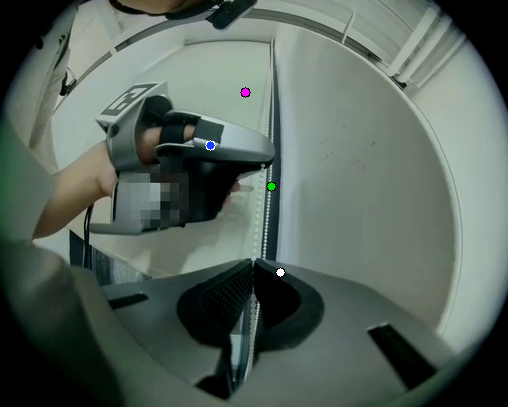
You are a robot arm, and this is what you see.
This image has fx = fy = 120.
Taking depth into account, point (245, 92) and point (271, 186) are 29.5 centimeters apart.
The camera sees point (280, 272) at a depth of 6.4 centimeters.
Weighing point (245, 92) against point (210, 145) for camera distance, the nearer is point (210, 145).
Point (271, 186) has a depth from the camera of 24.4 centimeters.
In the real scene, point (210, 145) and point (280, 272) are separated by 11.0 centimeters, point to point.
